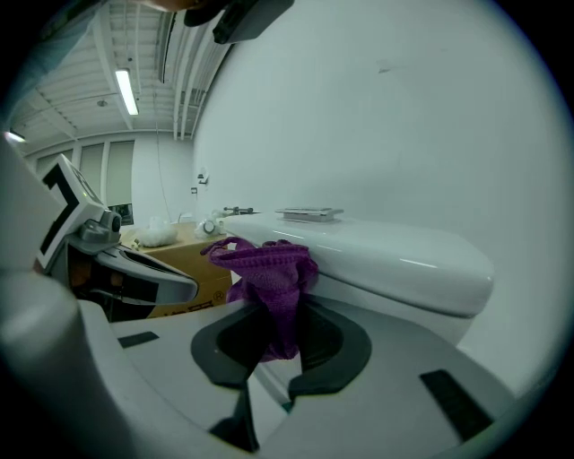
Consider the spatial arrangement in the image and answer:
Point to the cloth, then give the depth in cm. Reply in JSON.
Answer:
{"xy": [269, 277], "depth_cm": 8.6}

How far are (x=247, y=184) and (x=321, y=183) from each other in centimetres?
43.5

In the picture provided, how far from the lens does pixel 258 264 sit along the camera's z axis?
0.085 m

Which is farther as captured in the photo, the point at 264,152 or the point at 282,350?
the point at 264,152

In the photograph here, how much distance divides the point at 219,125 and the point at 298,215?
1390mm

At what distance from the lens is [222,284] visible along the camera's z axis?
398 mm

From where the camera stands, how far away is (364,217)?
261mm

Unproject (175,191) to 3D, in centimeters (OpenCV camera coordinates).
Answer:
(-276.8, -86.8, 281.2)

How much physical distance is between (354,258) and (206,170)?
5.817 ft

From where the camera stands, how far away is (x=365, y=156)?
241mm

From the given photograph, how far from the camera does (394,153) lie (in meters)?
0.197

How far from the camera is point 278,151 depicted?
17.59 inches

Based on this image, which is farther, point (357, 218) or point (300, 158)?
point (300, 158)

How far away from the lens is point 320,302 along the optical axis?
83mm

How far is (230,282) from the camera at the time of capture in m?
0.415

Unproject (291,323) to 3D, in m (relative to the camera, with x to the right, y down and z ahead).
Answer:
(0.004, 0.071, 0.085)

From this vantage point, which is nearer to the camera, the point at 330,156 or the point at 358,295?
the point at 358,295

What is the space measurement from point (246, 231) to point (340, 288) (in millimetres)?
128
